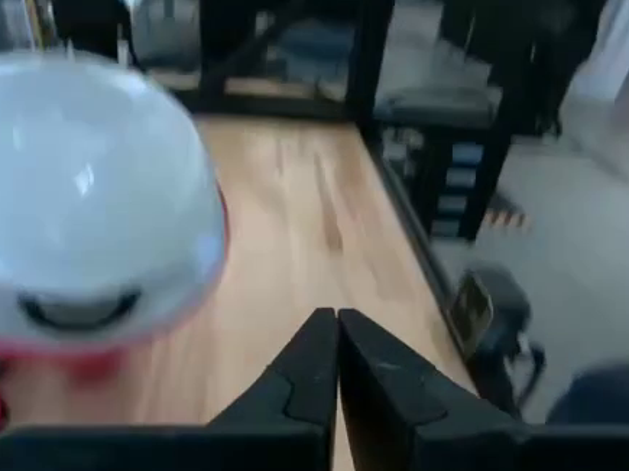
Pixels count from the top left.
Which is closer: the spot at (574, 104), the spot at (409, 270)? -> The spot at (409, 270).
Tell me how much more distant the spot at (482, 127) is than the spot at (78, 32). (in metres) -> The spot at (482, 127) is farther by 0.124 meters.
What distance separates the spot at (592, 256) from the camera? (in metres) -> About 1.990 meters.
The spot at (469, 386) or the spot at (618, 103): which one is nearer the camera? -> The spot at (469, 386), I think.
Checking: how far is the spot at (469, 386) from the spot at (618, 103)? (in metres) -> Approximately 4.916 meters.
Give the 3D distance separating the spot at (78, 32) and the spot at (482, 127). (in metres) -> ~0.554 meters
